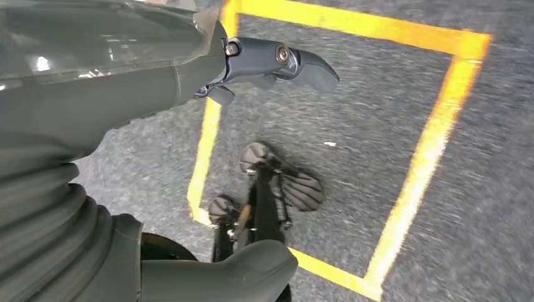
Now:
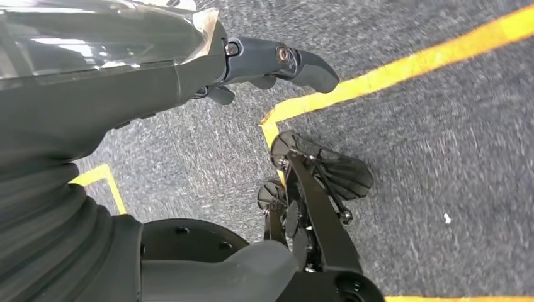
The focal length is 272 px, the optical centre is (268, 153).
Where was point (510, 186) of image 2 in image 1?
[437, 208]
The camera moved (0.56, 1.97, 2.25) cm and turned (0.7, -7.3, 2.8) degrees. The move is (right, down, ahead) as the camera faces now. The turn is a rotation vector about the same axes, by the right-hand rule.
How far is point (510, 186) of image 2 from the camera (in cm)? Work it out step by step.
Match in image 1: (437, 208)
Lens distortion: small
Corrected for the turn = (437, 208) rotated by (-0.7, 7.3, -2.8) degrees = (493, 207)
Disparity in y = 207 - 186 = 21 px
Pixels from centre = 207 - 153 = 54 px
Depth = (focal length × move down - pixels from centre × move ahead) / disparity = (272 × 1.97 - 54 × 2.25) / 21 = (535.84 - 121.5) / 21 = 414.34 / 21 = 19.7 cm
